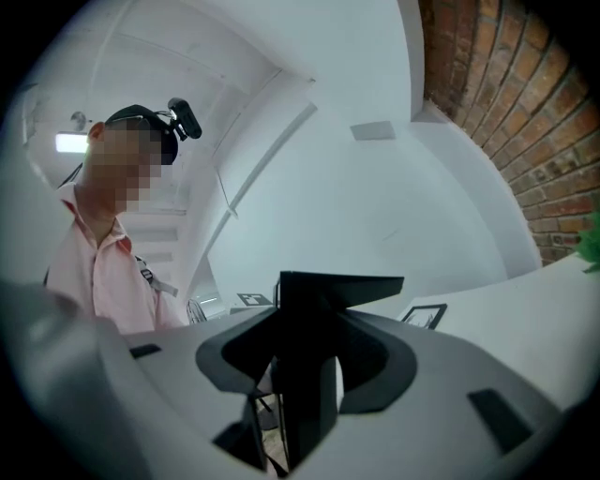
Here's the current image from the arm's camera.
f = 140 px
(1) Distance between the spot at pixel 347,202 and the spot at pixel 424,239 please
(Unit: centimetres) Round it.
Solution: Best guess: 45 cm.
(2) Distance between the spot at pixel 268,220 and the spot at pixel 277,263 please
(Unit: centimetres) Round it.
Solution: Best guess: 35 cm.
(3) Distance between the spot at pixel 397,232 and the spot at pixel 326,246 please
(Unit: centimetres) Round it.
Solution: Best guess: 41 cm.
